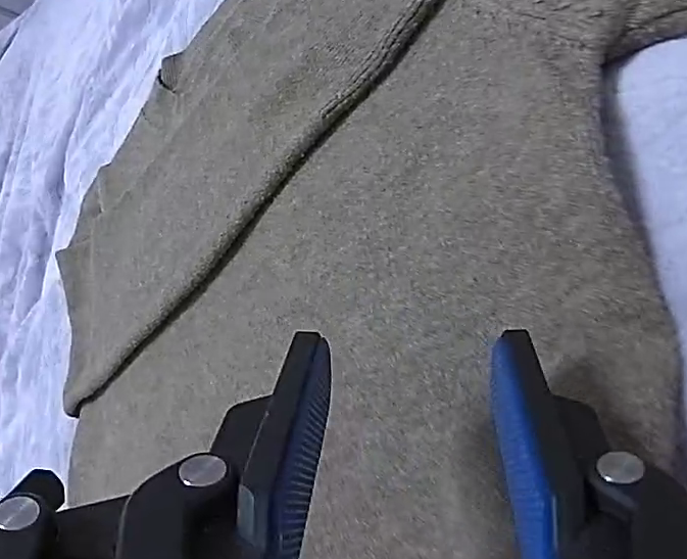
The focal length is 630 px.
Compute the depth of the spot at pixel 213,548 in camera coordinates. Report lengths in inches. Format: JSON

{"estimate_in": 3.0}

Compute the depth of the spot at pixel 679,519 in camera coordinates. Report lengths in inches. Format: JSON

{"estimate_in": 2.7}

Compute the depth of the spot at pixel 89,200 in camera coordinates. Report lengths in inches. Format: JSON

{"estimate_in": 19.3}

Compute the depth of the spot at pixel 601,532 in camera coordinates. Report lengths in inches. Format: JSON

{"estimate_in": 2.9}

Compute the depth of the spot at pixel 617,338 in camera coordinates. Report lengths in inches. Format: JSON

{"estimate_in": 4.9}

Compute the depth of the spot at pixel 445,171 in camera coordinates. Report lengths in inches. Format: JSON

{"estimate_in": 7.2}

